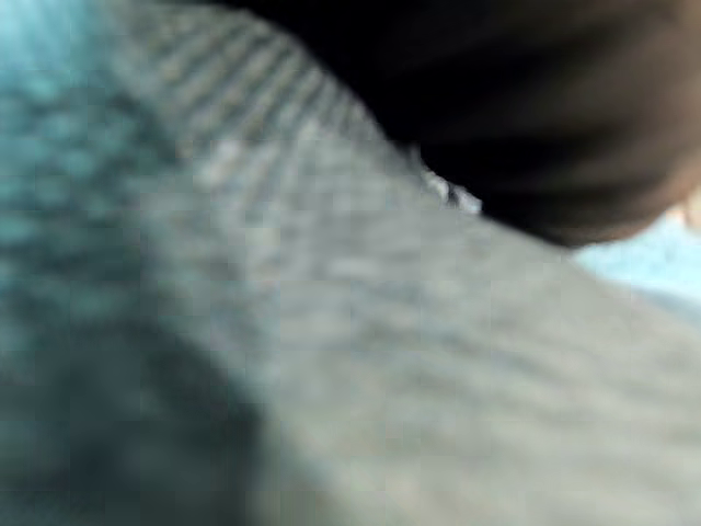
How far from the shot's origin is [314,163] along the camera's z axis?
27 millimetres

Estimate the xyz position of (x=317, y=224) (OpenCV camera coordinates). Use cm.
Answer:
(-0.3, -0.4, 2.1)

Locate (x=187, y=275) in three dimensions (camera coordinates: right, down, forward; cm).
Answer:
(-0.9, 0.0, 1.9)

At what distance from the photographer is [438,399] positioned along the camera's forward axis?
17 mm

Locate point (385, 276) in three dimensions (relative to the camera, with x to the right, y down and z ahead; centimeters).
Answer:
(0.2, 0.0, 2.0)

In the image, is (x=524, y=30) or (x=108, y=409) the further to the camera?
(x=524, y=30)

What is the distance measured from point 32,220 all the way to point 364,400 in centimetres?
2.3

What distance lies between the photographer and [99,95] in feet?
0.091

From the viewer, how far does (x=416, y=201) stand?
0.100ft

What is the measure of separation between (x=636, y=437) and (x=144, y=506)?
0.026 m

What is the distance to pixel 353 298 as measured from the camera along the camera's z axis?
0.018 meters

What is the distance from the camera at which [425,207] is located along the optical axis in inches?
1.14

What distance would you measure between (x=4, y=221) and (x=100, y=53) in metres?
0.019

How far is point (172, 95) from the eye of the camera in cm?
3.1

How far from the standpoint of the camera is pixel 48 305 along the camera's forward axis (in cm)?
1.9

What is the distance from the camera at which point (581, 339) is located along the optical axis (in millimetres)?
24
